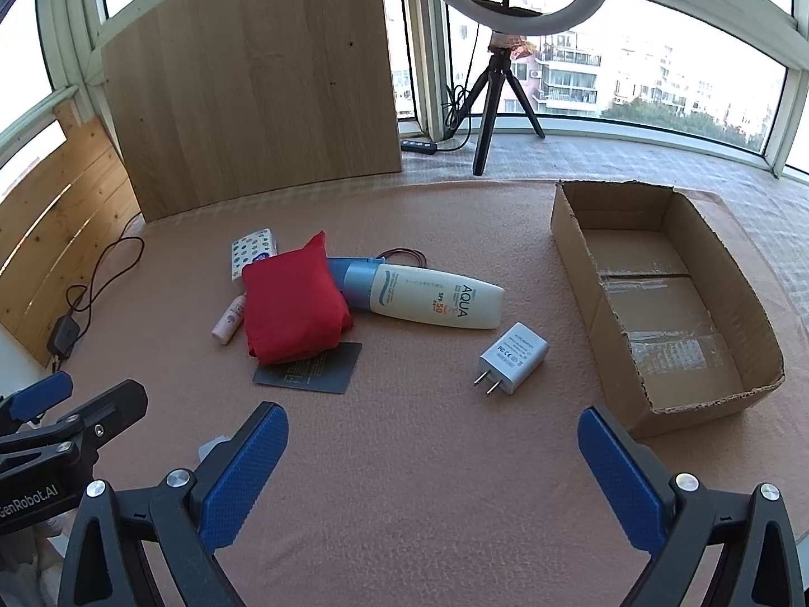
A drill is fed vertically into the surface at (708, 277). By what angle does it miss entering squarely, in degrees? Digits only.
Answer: 82
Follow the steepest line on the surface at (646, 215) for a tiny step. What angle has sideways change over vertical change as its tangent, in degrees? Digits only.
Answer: 11
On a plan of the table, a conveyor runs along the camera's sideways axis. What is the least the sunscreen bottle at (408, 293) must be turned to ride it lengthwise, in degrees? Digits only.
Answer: 17
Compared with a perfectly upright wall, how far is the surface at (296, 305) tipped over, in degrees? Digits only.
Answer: 73
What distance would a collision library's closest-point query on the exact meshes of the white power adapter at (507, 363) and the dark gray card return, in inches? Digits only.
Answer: 4.1
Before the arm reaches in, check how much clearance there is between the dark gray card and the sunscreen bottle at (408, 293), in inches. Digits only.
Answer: 1.2
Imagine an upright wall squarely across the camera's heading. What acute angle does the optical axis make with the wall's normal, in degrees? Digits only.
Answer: 49
